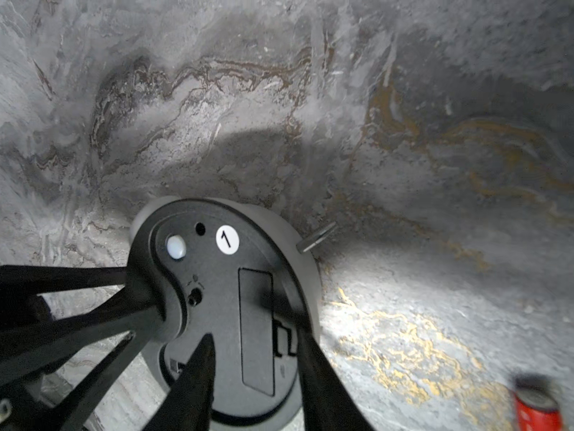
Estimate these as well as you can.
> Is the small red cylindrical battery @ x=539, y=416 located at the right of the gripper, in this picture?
Yes
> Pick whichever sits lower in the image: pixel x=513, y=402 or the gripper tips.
Pixel x=513, y=402
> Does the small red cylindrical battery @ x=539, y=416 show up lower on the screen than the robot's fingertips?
Yes
